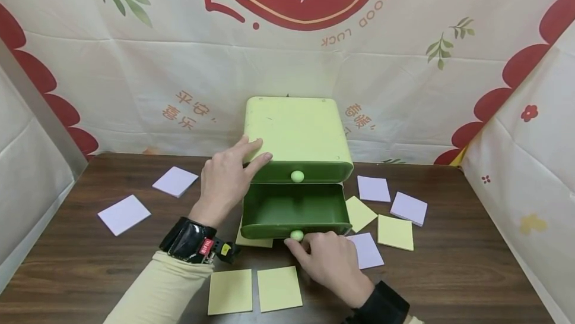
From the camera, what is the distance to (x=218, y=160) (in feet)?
1.418

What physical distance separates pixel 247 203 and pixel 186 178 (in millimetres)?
204

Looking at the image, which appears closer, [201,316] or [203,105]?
[201,316]

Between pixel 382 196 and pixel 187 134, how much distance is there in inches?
19.95

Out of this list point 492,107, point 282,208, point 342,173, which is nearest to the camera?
point 342,173

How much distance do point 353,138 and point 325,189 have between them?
0.638 feet

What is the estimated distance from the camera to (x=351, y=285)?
1.332ft

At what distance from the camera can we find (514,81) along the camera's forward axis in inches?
22.49

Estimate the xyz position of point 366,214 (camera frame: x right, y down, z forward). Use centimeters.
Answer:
(18.5, 13.6, 66.1)

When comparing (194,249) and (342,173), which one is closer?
(194,249)

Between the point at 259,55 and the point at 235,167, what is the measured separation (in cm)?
25.0

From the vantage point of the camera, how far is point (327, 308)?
525mm

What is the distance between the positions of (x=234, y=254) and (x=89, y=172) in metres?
0.496

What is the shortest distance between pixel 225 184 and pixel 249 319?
28.3 cm

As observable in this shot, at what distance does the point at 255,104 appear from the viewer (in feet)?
1.899

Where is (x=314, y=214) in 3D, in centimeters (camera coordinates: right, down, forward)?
(5.3, 11.5, 56.8)

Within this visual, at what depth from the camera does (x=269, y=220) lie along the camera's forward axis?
0.554 meters

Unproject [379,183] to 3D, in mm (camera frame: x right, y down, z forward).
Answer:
(236, 62, 727)

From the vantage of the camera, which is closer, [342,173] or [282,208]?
[342,173]

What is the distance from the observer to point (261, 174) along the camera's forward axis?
504mm

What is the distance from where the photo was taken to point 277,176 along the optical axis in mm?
507

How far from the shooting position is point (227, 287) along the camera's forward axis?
0.536m

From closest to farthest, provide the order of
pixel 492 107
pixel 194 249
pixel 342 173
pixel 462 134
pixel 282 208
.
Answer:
pixel 194 249, pixel 342 173, pixel 282 208, pixel 492 107, pixel 462 134
